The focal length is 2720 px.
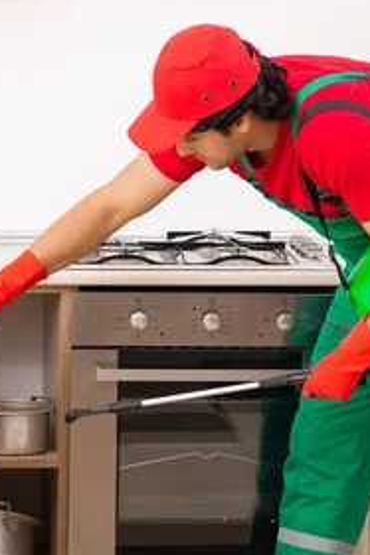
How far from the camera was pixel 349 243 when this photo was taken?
189 inches

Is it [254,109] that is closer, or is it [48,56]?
[254,109]

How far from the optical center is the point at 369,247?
4697 mm

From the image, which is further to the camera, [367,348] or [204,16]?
[204,16]

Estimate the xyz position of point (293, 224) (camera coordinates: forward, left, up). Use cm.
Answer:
(621, -25, 12)

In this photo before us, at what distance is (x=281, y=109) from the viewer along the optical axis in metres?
4.51

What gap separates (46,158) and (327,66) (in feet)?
5.25

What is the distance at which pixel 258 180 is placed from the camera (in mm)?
4730

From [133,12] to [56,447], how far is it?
1.19m

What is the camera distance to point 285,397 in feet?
17.7

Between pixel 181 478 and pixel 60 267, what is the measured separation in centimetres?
62

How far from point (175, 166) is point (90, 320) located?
1.67 ft

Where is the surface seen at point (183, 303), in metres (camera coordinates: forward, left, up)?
(5.30, 0.00, -0.05)

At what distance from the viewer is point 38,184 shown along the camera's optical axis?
6149 millimetres

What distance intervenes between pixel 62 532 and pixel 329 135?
4.34 ft

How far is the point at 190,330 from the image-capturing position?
209 inches

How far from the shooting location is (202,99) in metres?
4.35

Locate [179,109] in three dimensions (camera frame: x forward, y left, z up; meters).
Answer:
(4.37, 0.01, 0.27)

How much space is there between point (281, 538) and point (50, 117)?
4.40ft

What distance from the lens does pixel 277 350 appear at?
17.6 feet

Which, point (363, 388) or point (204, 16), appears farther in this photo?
point (204, 16)
